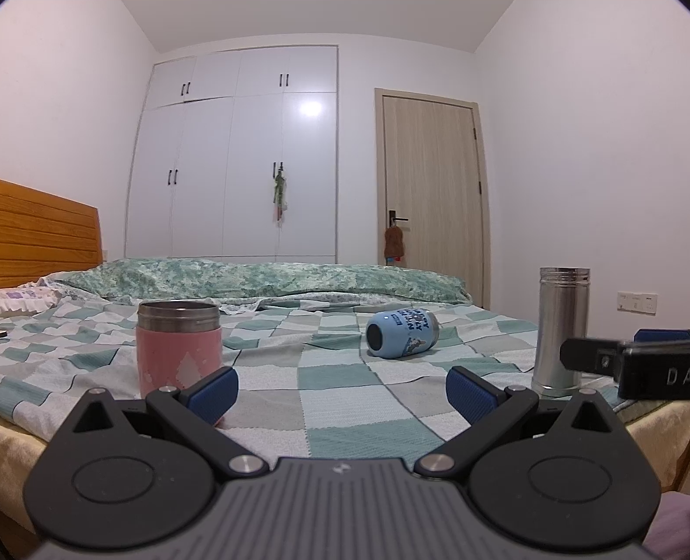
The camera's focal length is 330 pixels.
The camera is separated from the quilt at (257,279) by 118.5 centimeters.
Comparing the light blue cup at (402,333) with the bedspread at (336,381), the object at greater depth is the light blue cup.
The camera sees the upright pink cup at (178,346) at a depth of 23.1 centimeters.
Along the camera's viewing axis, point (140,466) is 4.8 centimeters out.
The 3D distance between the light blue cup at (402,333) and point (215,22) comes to 294.1 centimeters.
